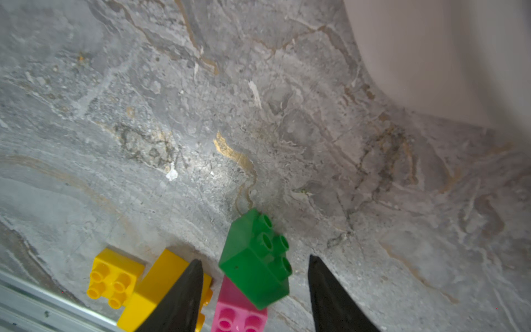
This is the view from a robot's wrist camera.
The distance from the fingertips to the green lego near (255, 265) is 1.1 cm.
